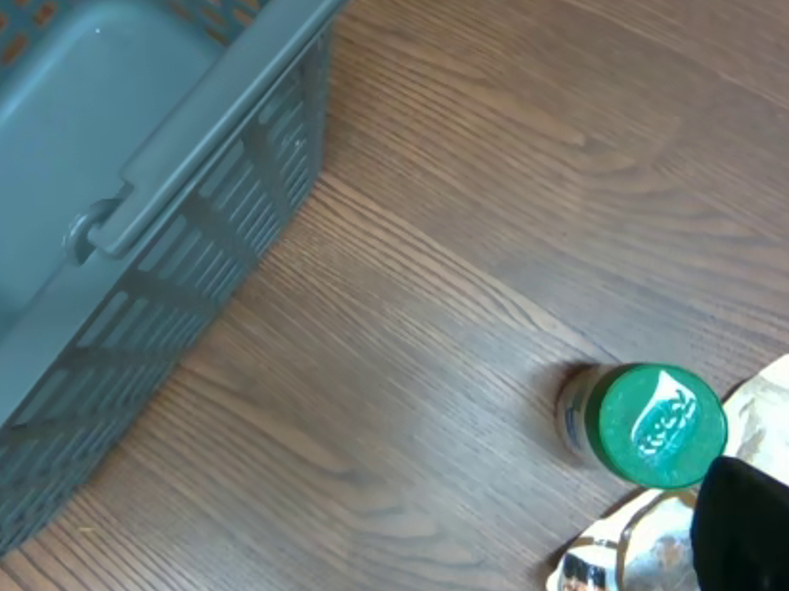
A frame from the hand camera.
### I'd like the real length of the jar @ (655, 423), please.
9.1 cm end to end.

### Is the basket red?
No, the basket is blue-grey.

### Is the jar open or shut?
The jar is shut with its lid on.

### Camera-to-jar @ (655, 423) range?
Its depth is about 32.0 cm.

### Quick one: is the jar @ (655, 423) under 4.9 cm wide?
nope

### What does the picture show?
A wooden surface seen from above, with a blue-grey plastic basket at the upper left, a small green-lidded jar at the lower right beside whitish patterned items, and a dark shape at the right edge.

